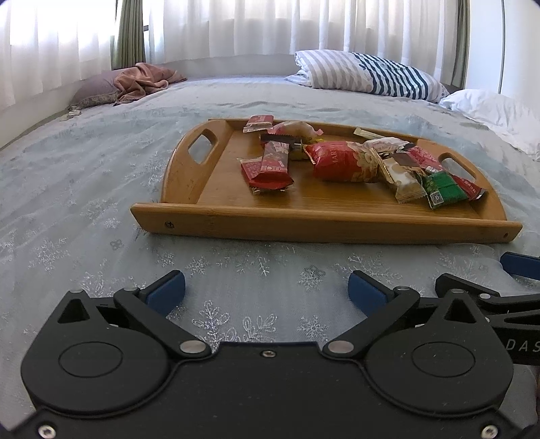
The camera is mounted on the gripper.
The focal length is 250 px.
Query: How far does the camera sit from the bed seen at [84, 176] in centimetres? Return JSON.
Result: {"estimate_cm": 26.5}
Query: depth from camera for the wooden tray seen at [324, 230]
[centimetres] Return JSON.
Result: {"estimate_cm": 17.3}
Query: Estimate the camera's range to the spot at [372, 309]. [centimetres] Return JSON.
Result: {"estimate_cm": 10.8}
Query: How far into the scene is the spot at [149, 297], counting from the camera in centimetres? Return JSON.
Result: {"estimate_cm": 9.9}
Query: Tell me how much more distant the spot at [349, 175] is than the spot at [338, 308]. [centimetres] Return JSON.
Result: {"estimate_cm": 9.5}
